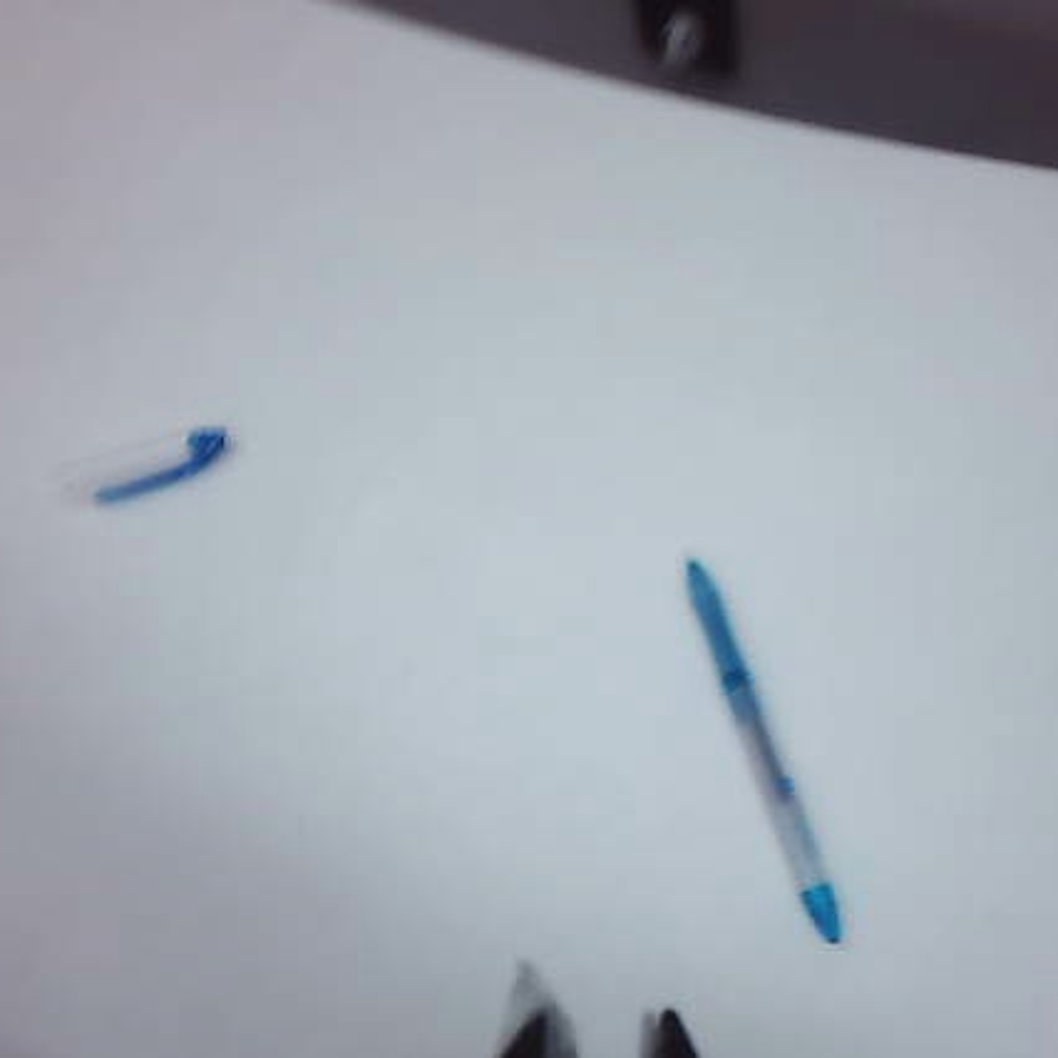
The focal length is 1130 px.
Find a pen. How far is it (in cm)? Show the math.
Location: (758, 746)
Edges: (692, 558), (836, 944)
Size in the image = √((836 − 692)² + (944 − 558)²) = 412 px
Real size ≈ 13.7 cm
Depth = focal length × real size / size in the image = 1130 × 13.7 / 412 = 37.6 cm
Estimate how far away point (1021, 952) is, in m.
0.344
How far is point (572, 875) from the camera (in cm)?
36.4
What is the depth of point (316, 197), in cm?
46.9
